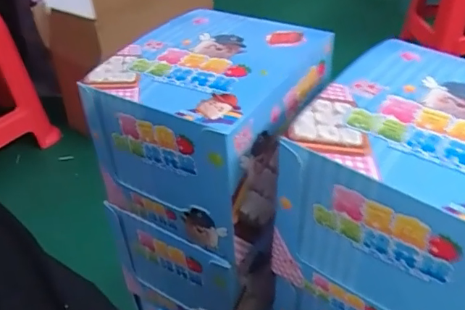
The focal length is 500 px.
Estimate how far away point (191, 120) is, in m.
0.387
